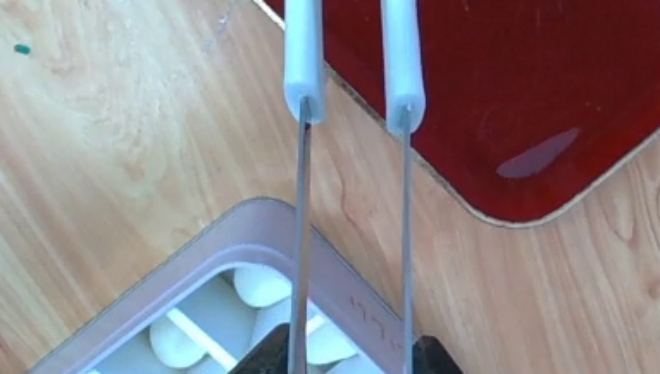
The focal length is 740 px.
Guess how far the spot at (74, 142) is from the lens. Give it in millimetres.

318 millimeters.

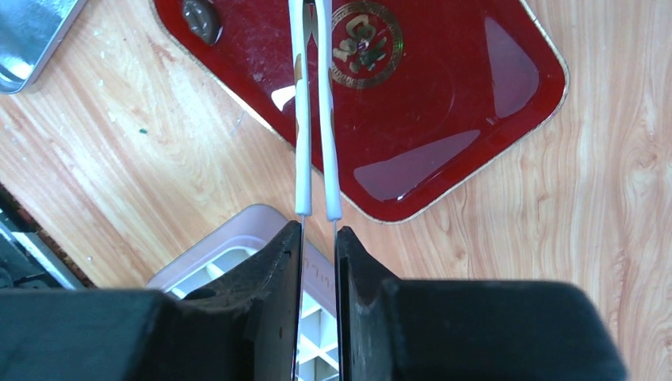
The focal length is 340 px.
Guess how far the spot at (246, 277) is from the lens. Give it in millimetres.

86 millimeters.

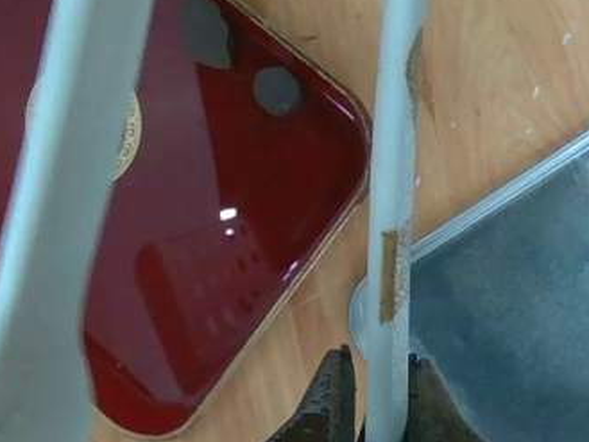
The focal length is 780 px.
Guess how far the spot at (24, 25) is from the lens. Give it in millimetres.

351 millimeters.

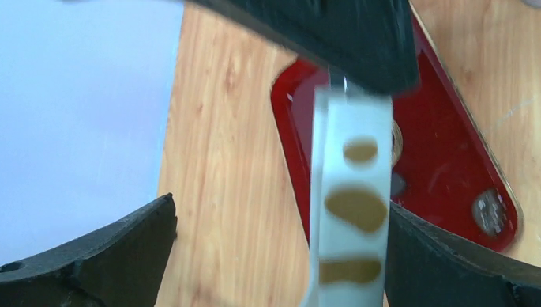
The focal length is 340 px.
Guess how far the spot at (452, 289) is from the lens. Give it in millimetres.

80 millimeters.

